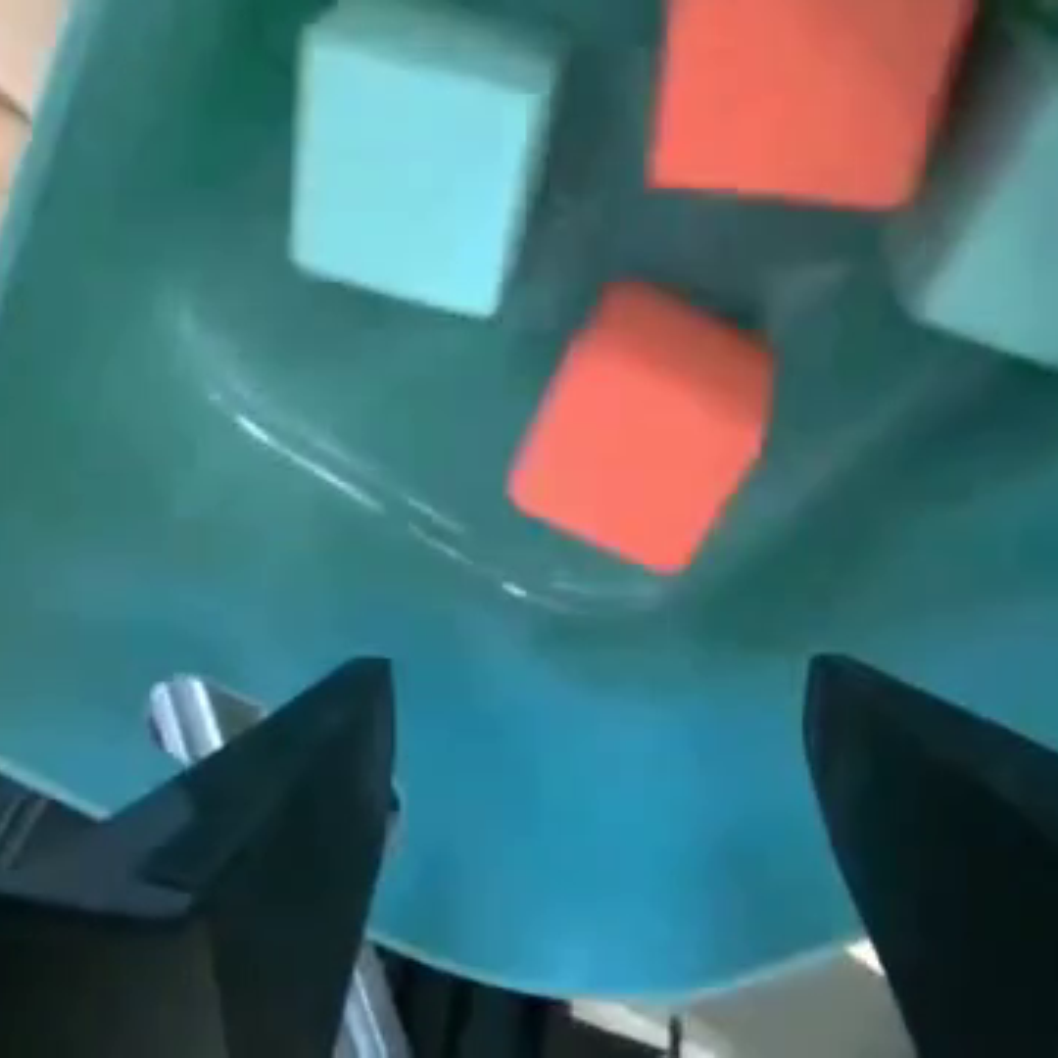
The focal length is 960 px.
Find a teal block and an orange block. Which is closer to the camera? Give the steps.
Teal block: pixel (427, 77), depth ≈ 10.9 cm
Orange block: pixel (642, 445), depth ≈ 14.4 cm
Compare the depths: 10.9 < 14.4
Closer: teal block
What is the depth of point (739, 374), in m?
0.145
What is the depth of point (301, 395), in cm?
17.9
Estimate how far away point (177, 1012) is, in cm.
5.5
